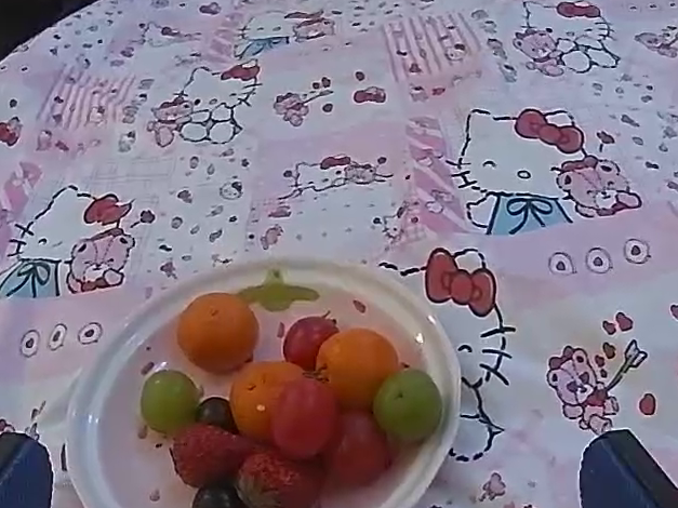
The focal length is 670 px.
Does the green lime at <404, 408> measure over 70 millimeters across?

No

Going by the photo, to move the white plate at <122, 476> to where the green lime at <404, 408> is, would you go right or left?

Right

